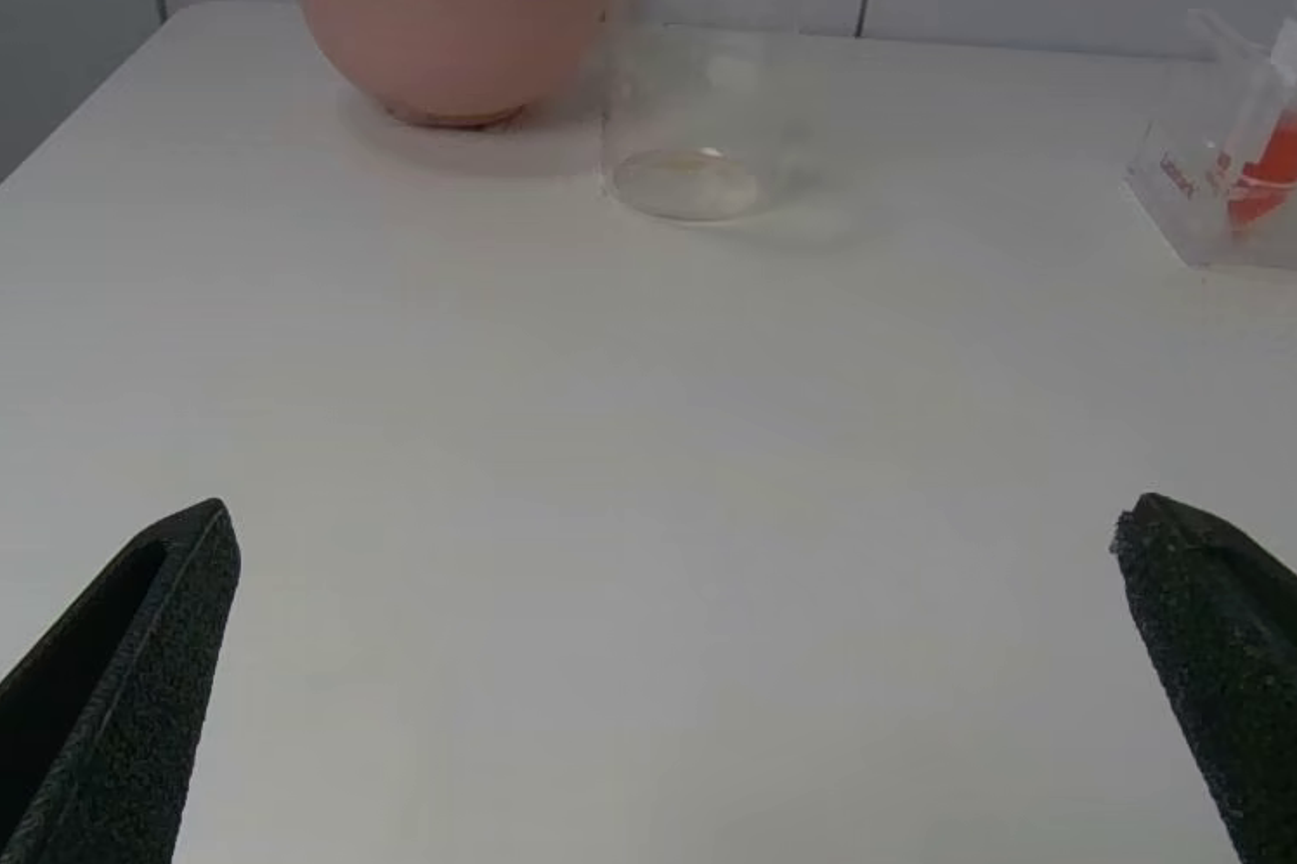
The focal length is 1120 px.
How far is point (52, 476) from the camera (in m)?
0.332
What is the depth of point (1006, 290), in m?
0.430
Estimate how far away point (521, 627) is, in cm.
29.3
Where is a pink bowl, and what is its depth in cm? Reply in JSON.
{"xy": [455, 33], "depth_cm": 45.9}
